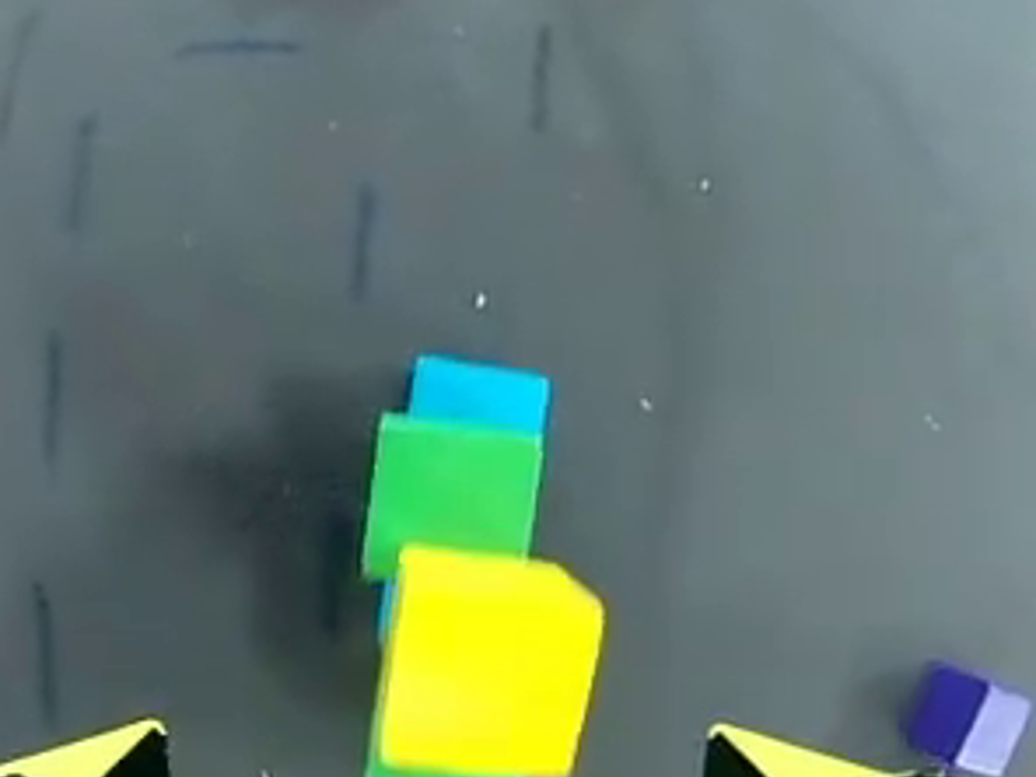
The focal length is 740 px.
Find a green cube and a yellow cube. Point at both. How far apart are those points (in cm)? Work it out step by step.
Green cube: at (456, 488), depth ≈ 13.3 cm
Yellow cube: at (495, 635), depth ≈ 10.5 cm
Offset in the image plane ≈ 2.1 cm
Depth offset = 13.3 - 10.5 = 2.8 cm
Distance = sqrt(offset in the image plane^2 + depth offset^2) = sqrt(2.1^2 + 2.8^2) = 3.5 cm
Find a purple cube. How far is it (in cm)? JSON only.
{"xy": [971, 722], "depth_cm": 17.9}
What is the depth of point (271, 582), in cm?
19.2
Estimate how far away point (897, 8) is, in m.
0.197
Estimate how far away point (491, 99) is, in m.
0.190
